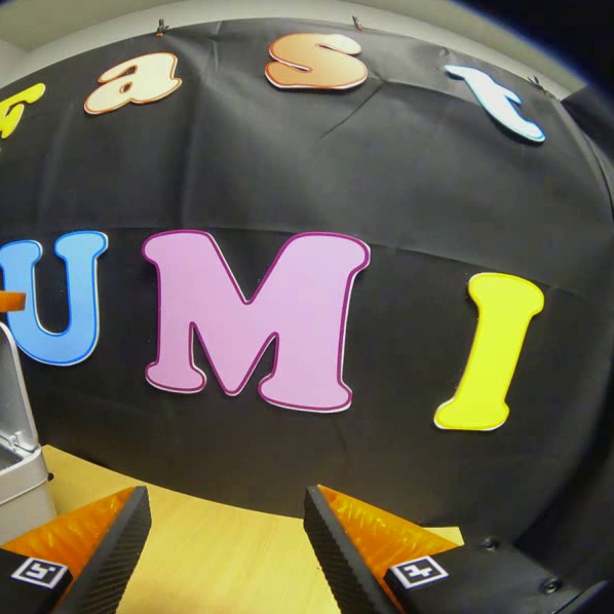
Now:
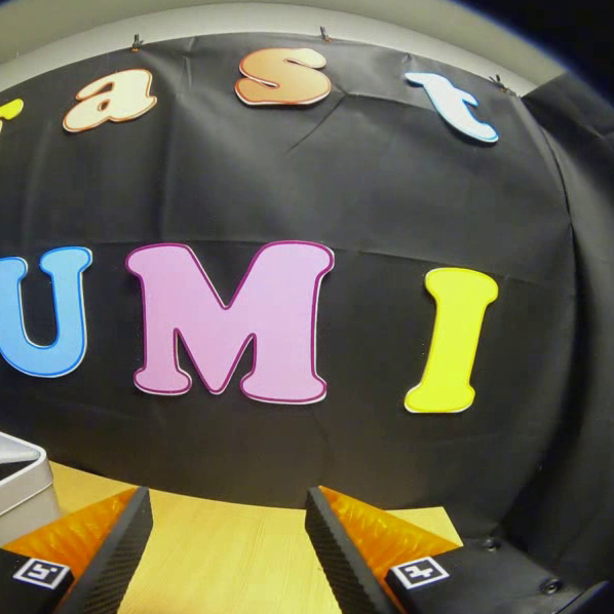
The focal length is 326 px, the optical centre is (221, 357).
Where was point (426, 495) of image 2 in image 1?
[443, 515]
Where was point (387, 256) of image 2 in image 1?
[427, 255]
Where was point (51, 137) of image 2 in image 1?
[72, 119]
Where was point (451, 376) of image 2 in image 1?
[486, 391]
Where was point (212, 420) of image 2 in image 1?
[226, 422]
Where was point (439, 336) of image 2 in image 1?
[479, 347]
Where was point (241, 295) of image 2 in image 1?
[265, 289]
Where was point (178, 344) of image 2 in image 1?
[194, 339]
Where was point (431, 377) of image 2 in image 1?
[465, 391]
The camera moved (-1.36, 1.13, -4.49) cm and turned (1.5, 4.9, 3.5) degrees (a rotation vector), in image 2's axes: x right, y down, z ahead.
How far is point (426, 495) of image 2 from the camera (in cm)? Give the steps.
Same point in image 1: (443, 515)
Lens distortion: too large to triangulate
Depth ≈ 55.9 cm
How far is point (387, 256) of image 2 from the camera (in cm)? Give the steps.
Same point in image 1: (427, 255)
Lens distortion: too large to triangulate
Depth ≈ 44.4 cm
